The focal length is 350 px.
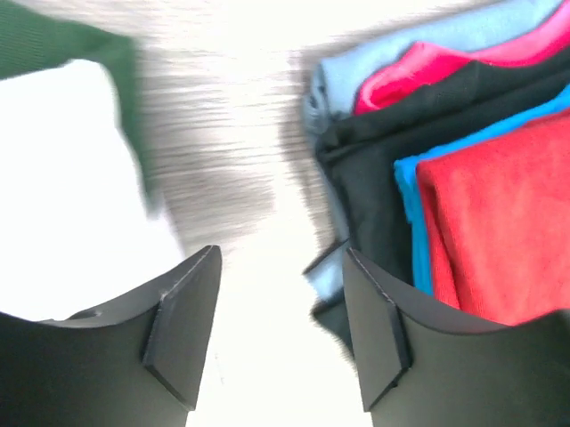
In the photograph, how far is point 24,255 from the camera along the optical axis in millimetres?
150

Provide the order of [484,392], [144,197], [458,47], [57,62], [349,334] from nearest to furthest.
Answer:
[484,392] < [57,62] < [144,197] < [458,47] < [349,334]

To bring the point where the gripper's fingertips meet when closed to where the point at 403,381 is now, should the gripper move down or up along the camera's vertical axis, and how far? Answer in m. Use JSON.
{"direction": "down", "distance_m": 0.017}

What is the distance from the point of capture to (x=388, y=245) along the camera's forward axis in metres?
0.174

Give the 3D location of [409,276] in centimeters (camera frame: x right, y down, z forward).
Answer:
(6.1, 3.1, 17.3)

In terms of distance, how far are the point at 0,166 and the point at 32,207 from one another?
0.019m

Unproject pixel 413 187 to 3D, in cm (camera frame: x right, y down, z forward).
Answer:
(5.4, -1.1, 14.8)

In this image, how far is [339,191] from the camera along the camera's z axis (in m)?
0.173

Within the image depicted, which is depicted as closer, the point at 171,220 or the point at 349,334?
the point at 171,220

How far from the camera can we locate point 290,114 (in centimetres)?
17.9

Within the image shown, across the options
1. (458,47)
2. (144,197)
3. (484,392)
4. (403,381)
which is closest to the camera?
(484,392)

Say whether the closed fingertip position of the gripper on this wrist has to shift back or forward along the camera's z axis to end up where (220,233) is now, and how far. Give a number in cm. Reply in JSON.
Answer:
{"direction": "forward", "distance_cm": 3.1}

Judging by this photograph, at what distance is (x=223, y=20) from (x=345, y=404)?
0.251 m

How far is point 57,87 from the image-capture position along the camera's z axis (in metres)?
0.139

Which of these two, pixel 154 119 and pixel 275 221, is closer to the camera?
pixel 154 119

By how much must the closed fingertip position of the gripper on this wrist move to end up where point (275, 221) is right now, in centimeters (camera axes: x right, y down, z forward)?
(-0.3, -1.3, 4.2)

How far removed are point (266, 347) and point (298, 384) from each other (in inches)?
1.60

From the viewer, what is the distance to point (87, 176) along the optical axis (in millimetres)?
151

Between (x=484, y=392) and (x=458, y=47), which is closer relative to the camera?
(x=484, y=392)

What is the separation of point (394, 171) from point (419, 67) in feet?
0.172

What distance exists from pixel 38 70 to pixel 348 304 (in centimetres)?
15.1

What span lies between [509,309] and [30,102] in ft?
0.730

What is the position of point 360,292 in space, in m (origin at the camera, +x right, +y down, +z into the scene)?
(0.024, 0.026, 0.112)

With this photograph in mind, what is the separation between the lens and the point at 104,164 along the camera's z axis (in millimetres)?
153

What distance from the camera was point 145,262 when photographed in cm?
17.0

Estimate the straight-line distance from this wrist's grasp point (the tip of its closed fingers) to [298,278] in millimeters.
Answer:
61

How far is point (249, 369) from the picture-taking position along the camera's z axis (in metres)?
0.209
